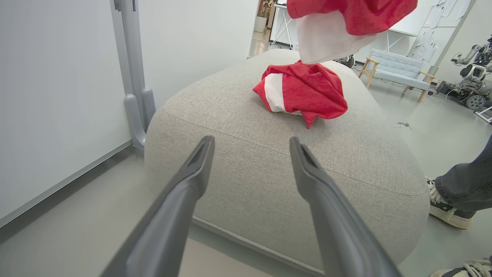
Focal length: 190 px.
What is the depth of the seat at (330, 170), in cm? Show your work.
True size ≈ 50.3 cm
Edges: (167, 101), (428, 212)
Apparent size = √((428 − 167)² + (212 − 101)²) = 284 px
Distance from the camera = focal length × true size ÷ apparent size = 190 × 50.3 ÷ 284 = 33.7 cm
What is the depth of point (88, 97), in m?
0.455
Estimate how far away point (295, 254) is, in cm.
35.2
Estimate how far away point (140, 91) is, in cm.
60.1
